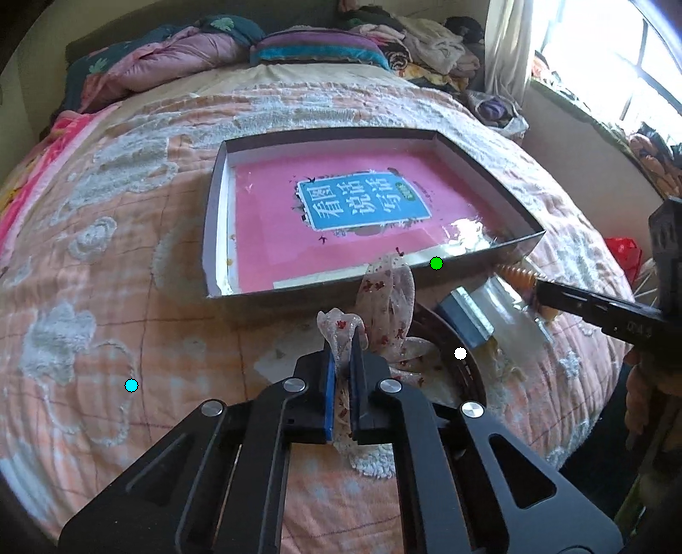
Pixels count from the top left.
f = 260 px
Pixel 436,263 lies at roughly 0.168 m from the camera.
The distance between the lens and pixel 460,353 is 0.153 m.
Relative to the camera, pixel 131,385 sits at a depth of 0.126 m.
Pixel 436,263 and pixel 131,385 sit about 0.230 m from each other.
